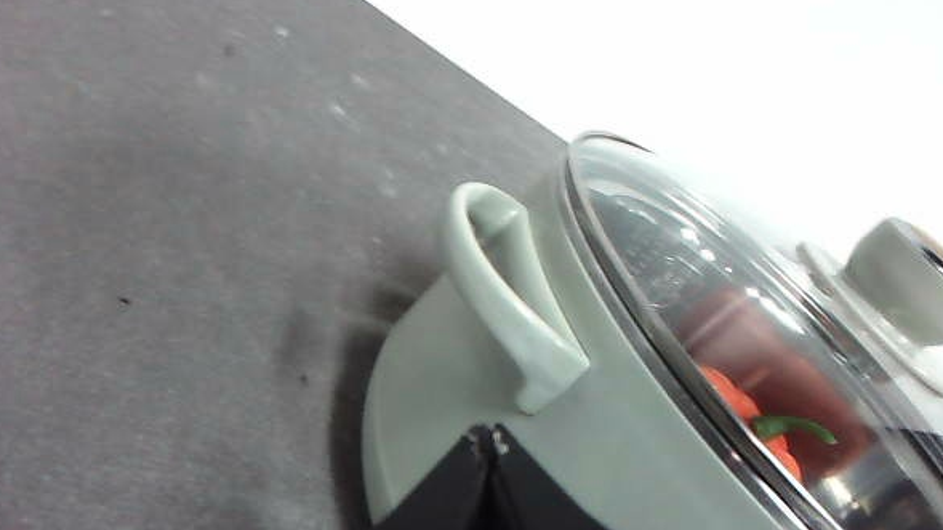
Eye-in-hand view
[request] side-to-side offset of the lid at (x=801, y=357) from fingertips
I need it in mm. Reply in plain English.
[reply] The horizontal offset in the image from the tool tip to the lid at (x=801, y=357) is 140 millimetres right.
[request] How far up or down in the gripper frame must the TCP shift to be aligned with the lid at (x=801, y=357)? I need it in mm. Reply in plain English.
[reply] The up/down offset of the lid at (x=801, y=357) from the tool axis, in the end effector's frame, is 67 millimetres down.
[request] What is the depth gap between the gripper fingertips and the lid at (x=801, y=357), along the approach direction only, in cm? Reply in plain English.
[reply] The fingertips would come level with the lid at (x=801, y=357) after a forward move of 19.4 centimetres.
